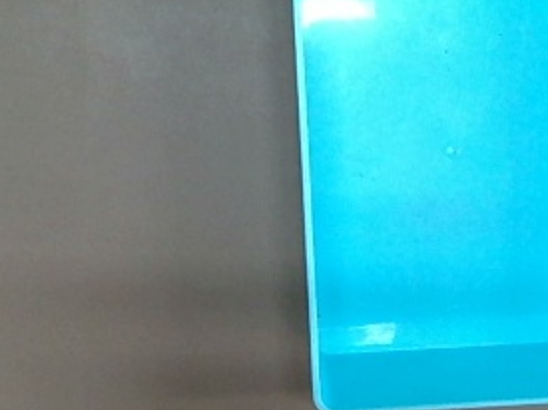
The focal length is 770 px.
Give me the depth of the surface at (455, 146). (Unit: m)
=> The camera sees the surface at (455, 146) at a depth of 0.585 m.
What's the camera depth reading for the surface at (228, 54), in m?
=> In this image, the depth of the surface at (228, 54) is roughly 0.570 m.
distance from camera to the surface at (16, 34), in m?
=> The estimated depth of the surface at (16, 34) from the camera is 0.561 m.
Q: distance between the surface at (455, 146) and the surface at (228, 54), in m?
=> distance from the surface at (455, 146) to the surface at (228, 54) is roughly 0.182 m
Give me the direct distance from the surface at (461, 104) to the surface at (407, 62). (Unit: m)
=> The surface at (461, 104) and the surface at (407, 62) sit about 0.051 m from each other.
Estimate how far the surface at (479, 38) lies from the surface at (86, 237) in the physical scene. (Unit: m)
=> The real-world distance between the surface at (86, 237) and the surface at (479, 38) is approximately 0.327 m.
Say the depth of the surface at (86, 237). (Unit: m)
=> In this image, the depth of the surface at (86, 237) is roughly 0.580 m.
